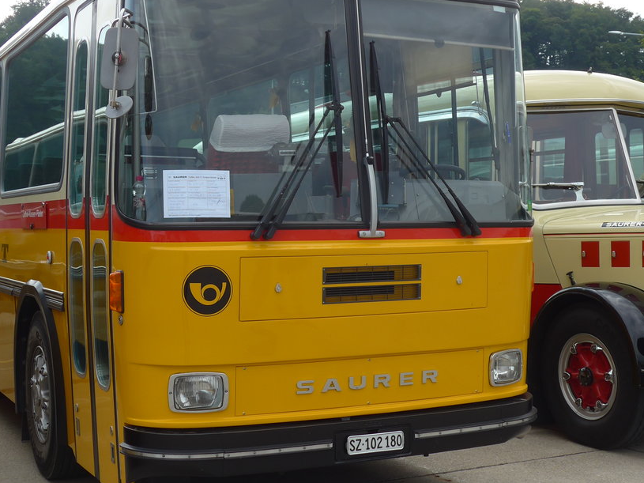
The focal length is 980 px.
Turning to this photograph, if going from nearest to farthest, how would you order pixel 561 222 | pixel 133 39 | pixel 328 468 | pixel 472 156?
pixel 133 39, pixel 472 156, pixel 328 468, pixel 561 222

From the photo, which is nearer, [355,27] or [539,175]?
[355,27]

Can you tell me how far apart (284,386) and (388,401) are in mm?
598

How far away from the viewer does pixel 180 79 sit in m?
4.69

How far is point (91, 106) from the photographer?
529 cm

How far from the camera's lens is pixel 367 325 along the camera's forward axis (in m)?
4.96

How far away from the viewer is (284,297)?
4758 mm

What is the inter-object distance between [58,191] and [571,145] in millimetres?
4519

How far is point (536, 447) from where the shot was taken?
23.6ft

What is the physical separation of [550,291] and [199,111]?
411cm

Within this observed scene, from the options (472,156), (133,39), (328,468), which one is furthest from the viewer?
(328,468)

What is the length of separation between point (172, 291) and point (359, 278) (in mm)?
972

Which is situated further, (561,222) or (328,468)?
(561,222)

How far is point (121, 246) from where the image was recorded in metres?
4.66

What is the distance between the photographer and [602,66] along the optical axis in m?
50.2

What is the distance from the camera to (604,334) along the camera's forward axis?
711 cm

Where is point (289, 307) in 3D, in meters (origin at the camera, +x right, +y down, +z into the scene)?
(-0.16, 0.32, 4.77)

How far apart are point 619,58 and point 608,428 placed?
4821 centimetres

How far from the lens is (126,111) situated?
15.1ft

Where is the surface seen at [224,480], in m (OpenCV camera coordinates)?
(-0.61, 1.50, 6.19)

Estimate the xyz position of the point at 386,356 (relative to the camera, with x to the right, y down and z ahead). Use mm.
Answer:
(325, 588, 5041)

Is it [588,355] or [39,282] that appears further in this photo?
[588,355]

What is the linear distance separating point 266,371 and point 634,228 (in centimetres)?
369
